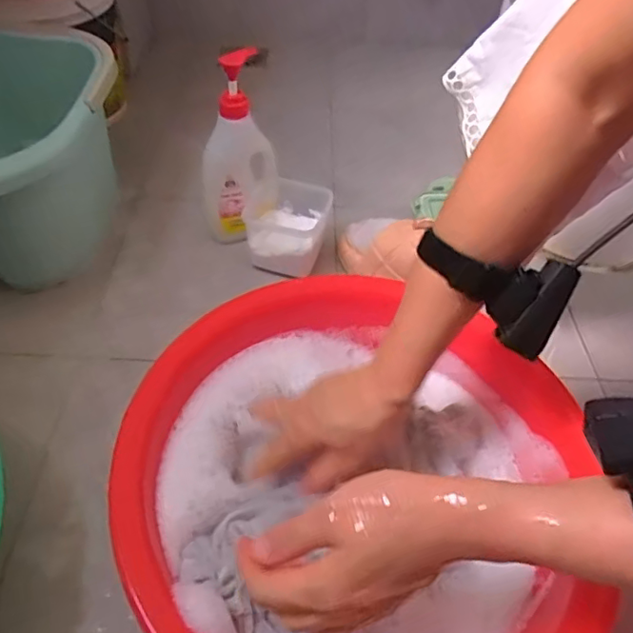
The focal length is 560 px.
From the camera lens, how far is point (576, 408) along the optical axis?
496 mm

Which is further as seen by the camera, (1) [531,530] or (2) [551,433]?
(2) [551,433]

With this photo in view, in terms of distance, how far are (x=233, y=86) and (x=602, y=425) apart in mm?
519

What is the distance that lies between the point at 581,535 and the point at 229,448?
29.5cm

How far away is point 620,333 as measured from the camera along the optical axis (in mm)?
687

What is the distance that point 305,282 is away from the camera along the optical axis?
0.56 m

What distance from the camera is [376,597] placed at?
319 millimetres

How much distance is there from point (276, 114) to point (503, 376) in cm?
91.5

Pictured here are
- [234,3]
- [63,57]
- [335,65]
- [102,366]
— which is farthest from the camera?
[335,65]

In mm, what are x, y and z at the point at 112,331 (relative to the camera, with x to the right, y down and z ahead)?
(-241, 17, 651)

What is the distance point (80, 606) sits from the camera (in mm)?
475

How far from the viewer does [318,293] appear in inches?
22.07

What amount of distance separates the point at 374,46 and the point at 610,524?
1.20 m

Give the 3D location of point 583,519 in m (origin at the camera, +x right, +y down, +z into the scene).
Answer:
(0.131, 0.100, 0.288)

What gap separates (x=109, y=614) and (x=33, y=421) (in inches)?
8.24

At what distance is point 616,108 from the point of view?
307 millimetres

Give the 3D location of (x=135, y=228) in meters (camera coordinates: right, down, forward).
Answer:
(-0.258, -0.125, 0.778)

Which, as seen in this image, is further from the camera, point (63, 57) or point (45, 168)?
point (63, 57)

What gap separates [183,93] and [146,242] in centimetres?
42.0

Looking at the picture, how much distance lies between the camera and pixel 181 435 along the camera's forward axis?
1.579ft

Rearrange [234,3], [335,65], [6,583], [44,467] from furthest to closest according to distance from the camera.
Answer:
[335,65] → [234,3] → [44,467] → [6,583]

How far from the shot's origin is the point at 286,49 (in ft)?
4.06

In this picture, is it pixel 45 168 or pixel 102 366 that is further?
pixel 102 366
